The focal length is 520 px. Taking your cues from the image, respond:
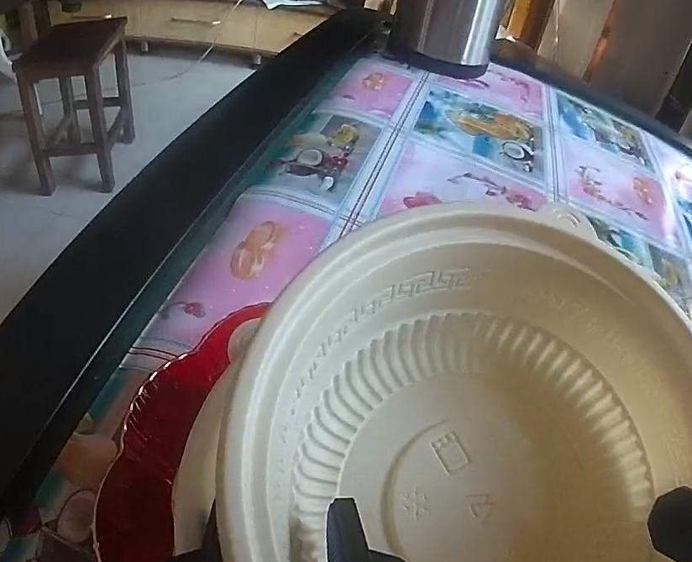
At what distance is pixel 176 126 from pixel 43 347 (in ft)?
5.470

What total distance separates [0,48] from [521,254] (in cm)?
205.5

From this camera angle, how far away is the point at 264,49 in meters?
2.081

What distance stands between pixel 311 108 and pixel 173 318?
0.256 meters

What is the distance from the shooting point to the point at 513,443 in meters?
0.150

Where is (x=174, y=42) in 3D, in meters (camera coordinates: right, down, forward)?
(-0.745, -1.142, 2.141)

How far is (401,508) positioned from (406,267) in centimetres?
6.6

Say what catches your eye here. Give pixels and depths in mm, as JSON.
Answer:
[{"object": "red scalloped plate", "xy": [148, 475], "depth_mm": 167}, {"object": "white bowl", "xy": [198, 475], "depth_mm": 114}]

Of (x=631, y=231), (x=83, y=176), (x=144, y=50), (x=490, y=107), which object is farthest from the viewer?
(x=144, y=50)

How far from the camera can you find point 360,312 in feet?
0.454

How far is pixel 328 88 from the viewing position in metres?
0.474

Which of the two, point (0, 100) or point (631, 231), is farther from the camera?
point (0, 100)

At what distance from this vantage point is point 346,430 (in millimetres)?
139

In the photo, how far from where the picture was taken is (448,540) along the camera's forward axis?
0.132m

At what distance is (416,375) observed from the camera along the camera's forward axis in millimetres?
153

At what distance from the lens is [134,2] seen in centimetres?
201.4

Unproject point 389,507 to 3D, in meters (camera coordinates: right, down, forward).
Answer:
(0.013, 0.062, 0.133)

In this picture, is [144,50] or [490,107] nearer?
[490,107]
